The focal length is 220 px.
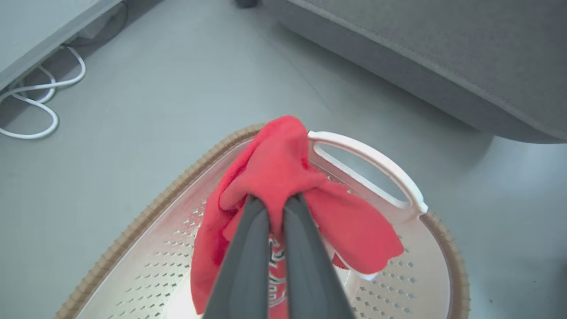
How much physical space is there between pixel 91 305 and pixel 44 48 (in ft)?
1.509

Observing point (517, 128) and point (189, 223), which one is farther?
point (517, 128)

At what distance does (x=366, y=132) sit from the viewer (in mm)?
376

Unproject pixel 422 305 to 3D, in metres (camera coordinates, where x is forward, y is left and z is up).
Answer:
(0.163, -0.109, -0.120)

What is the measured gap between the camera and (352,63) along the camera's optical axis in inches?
17.01

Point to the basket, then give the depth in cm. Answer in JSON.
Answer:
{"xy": [146, 216], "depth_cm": 17.6}

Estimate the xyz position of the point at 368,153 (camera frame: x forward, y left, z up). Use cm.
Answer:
(16.0, -6.3, -0.1)

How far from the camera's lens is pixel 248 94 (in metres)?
0.402

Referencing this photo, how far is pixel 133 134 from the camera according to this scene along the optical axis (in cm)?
36.3

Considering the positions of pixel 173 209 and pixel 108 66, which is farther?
pixel 108 66

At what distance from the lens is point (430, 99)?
0.316 meters

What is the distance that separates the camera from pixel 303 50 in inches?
17.56

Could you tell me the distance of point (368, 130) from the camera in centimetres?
37.8

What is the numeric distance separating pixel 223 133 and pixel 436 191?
0.358m

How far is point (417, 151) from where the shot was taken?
14.28 inches

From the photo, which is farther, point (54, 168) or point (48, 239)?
point (54, 168)

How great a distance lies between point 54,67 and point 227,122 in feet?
1.257

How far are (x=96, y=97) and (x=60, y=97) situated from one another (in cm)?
7.2

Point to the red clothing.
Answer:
[274,163]
